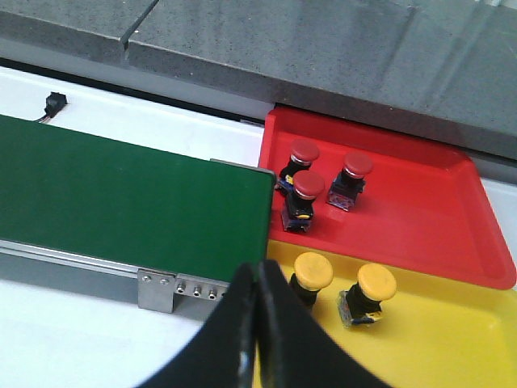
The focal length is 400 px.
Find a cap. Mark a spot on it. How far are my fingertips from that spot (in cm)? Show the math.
Where the fingertips would meet: pixel (266, 293), depth ~ 11.7 cm
Cap: pixel (377, 283), depth ~ 37.8 cm
Forward = object depth - fingertip depth = 37.8 - 11.7 = 26.1 cm
Right of the fingertips ~ 11.2 cm
Down from the fingertips ~ 6.1 cm
Distance = sqrt(forward**2 + right**2 + down**2) = sqrt(26.1**2 + 11.2**2 + 6.1**2) = 29.0 cm
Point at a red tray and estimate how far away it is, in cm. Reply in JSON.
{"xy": [422, 217], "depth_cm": 55.4}
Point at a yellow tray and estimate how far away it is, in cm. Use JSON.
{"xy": [446, 333], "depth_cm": 43.6}
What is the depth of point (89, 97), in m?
0.60
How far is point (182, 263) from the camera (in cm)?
35.6
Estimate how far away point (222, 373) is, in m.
0.07
